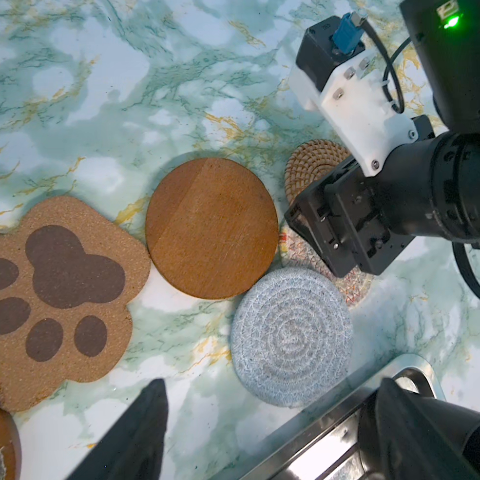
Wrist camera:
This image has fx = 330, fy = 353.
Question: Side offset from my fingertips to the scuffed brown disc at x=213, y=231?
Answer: About 4.3 cm to the left, I think.

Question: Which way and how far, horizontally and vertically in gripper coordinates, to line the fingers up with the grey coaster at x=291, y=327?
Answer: It's 2.2 cm to the right and 12.7 cm down in the gripper's frame.

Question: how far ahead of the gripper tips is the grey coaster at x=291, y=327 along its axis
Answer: It's 15.1 cm.

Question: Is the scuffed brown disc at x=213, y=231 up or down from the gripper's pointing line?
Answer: It's down in the gripper's frame.

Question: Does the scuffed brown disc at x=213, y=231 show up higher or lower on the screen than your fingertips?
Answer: In the image, the scuffed brown disc at x=213, y=231 appears higher than the fingertips.

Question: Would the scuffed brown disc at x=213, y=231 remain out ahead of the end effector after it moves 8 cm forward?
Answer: yep

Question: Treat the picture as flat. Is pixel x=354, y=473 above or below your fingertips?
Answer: Pixel x=354, y=473 appears below the fingertips in the picture.

